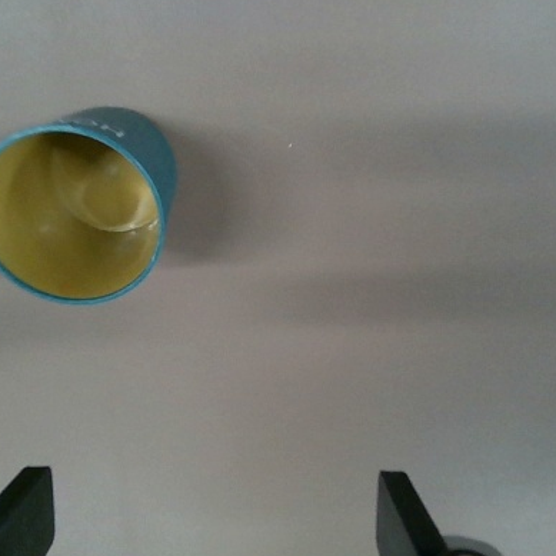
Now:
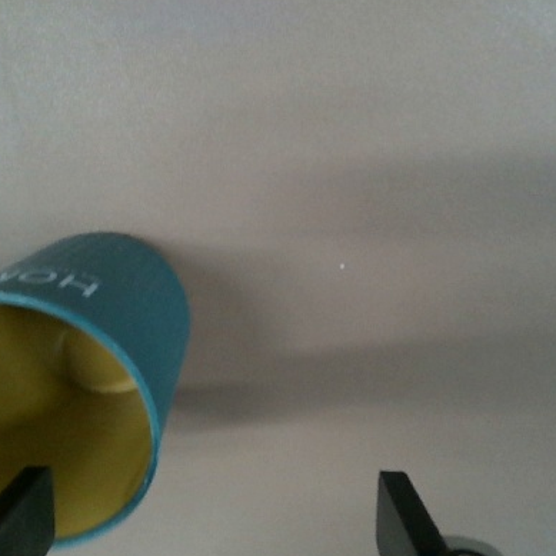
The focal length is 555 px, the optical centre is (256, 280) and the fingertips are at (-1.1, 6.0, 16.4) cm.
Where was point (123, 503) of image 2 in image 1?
[131, 278]
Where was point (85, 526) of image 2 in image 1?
[94, 295]
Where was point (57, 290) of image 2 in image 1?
[101, 131]
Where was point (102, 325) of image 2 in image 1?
[132, 153]
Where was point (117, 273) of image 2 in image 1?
[132, 130]
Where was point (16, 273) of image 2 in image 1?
[69, 120]
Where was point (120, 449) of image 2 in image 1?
[125, 261]
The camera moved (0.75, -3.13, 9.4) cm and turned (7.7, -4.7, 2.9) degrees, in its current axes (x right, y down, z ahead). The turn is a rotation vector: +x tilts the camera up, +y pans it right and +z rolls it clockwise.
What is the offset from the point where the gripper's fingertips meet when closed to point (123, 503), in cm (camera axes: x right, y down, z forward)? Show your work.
In image 1: (131, 278)
Lens distortion: small
Corrected for the turn = (131, 278) rotated by (-7.7, 4.7, -2.9) degrees = (179, 358)
Shift in y = 358 - 503 = -145 px
Pixels from centre = 358 - 280 = 78 px
Depth = (focal length · move down - pixels from centre · move ahead) / shift = (555 · (-3.13) - 78 · 9.4) / (-145) = (-1737.15 - 733.2) / (-145) = -2470.35 / (-145) = 17.0 cm
Right of the camera = (x - centre x) · depth / focal length = (123 - 256) · 17.0 / 555 = -4.1 cm
Down from the camera = (y - centre y) · depth / focal length = (503 - 280) · 17.0 / 555 = 6.8 cm
Offset = (right, down, depth) - fingertips = (-4.1, 6.8, 17.0) - (-1.1, 6.0, 16.4) = (-3.0, 0.8, 0.6) cm
If I closed now, would that point be between the fingertips? maybe
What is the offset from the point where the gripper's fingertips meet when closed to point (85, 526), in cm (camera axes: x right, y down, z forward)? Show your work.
In image 1: (94, 295)
Lens distortion: small
Corrected for the turn = (94, 295) rotated by (-7.7, 4.7, -2.9) degrees = (143, 376)
Shift in y = 376 - 526 = -150 px
Pixels from centre = 376 - 280 = 96 px
Depth = (focal length · move down - pixels from centre · move ahead) / shift = (555 · (-3.13) - 96 · 9.4) / (-150) = (-1737.15 - 902.4) / (-150) = -2639.55 / (-150) = 17.6 cm
Right of the camera = (x - centre x) · depth / focal length = (85 - 256) · 17.6 / 555 = -5.4 cm
Down from the camera = (y - centre y) · depth / focal length = (526 - 280) · 17.6 / 555 = 7.8 cm
Offset = (right, down, depth) - fingertips = (-5.4, 7.8, 17.6) - (-1.1, 6.0, 16.4) = (-4.3, 1.8, 1.2) cm
If I closed now, would that point be between the fingertips? no
